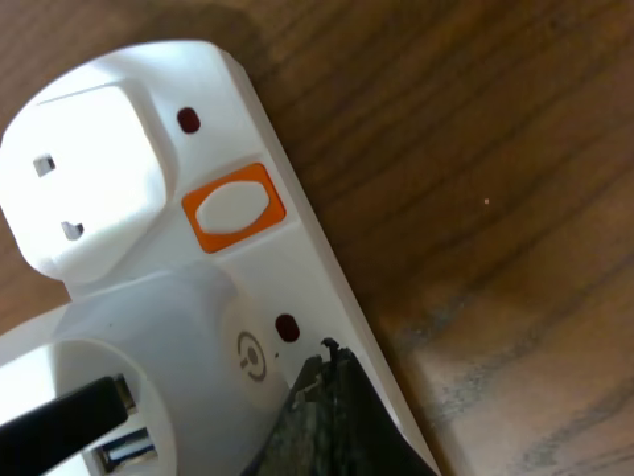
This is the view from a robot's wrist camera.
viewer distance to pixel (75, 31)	133 mm
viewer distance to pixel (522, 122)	107 mm
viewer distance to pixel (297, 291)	102 mm
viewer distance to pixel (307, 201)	117 mm
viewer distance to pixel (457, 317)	114 mm
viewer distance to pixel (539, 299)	109 mm
